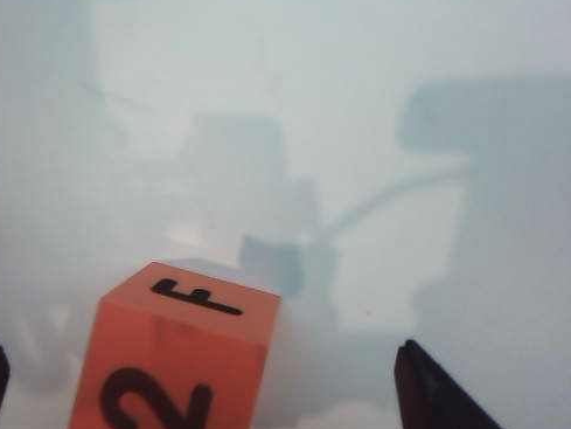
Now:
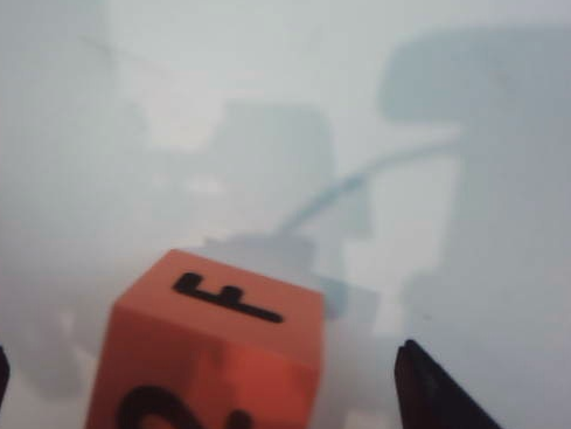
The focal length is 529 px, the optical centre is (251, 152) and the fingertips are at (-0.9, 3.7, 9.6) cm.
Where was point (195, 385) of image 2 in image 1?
[166, 364]
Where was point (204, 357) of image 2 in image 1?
[174, 340]
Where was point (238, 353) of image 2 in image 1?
[202, 337]
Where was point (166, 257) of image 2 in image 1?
[147, 267]
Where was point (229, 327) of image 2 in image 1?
[196, 318]
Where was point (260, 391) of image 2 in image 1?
[219, 367]
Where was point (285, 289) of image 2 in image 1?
[246, 291]
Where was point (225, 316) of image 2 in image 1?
[194, 309]
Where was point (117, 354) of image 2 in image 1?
[102, 342]
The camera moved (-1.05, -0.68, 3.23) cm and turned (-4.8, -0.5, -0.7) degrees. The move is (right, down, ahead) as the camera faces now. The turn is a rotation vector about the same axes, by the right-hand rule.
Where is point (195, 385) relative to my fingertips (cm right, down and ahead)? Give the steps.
In image 1: (166, 364)
Lens distortion: small
Corrected for the turn = (166, 364) rotated by (4.8, 0.5, 0.7) degrees = (171, 313)
Shift in y = 313 - 385 = -72 px
Pixels from centre = 313 - 152 = 161 px
Depth = (focal length · move down - pixels from centre · move ahead) / shift = (529 · (-0.68) - 161 · 3.23) / (-72) = (-359.72 - 520.03) / (-72) = -879.75 / (-72) = 12.2 cm
Right of the camera = (x - centre x) · depth / focal length = (195 - 251) · 12.2 / 529 = -1.3 cm
Down from the camera = (y - centre y) · depth / focal length = (385 - 152) · 12.2 / 529 = 5.4 cm
From the fingertips = (right, down, depth) - fingertips = (-1.3, 5.4, 12.2) - (-0.9, 3.7, 9.6) = (-0.4, 1.7, 2.6) cm
Would closing now pinch that exact spot? no
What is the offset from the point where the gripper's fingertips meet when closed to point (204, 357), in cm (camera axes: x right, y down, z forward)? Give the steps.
In image 1: (174, 340)
Lens distortion: small
Corrected for the turn = (174, 340) rotated by (4.8, 0.5, 0.7) degrees = (179, 290)
Shift in y = 290 - 357 = -67 px
Pixels from centre = 290 - 152 = 138 px
Depth = (focal length · move down - pixels from centre · move ahead) / shift = (529 · (-0.68) - 138 · 3.23) / (-67) = (-359.72 - 445.74) / (-67) = -805.46 / (-67) = 12.0 cm
Right of the camera = (x - centre x) · depth / focal length = (204 - 251) · 12.0 / 529 = -1.1 cm
Down from the camera = (y - centre y) · depth / focal length = (357 - 152) · 12.0 / 529 = 4.7 cm
From the fingertips = (right, down, depth) - fingertips = (-1.1, 4.7, 12.0) - (-0.9, 3.7, 9.6) = (-0.2, 1.0, 2.4) cm
Would closing now pinch that exact spot? no
